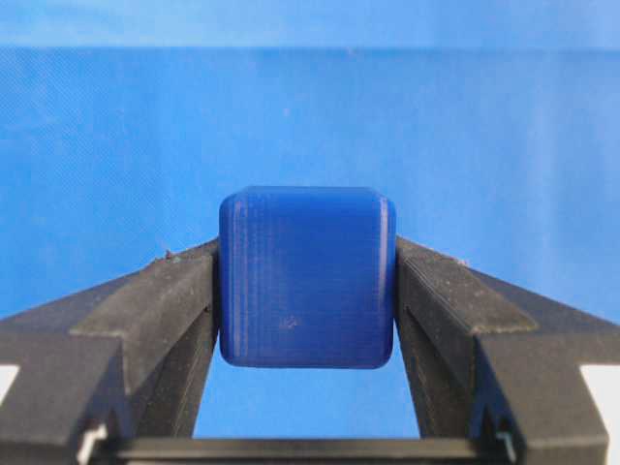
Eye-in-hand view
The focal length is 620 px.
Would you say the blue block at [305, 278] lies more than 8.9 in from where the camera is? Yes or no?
No.
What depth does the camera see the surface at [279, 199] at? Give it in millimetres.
About 131 mm.
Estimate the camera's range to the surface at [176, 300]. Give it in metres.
About 0.116 m.
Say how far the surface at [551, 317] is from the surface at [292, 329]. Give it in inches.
About 2.2 in.
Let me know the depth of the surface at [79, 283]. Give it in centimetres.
About 28.1 cm.
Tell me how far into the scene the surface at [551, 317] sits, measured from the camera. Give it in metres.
About 0.098 m.
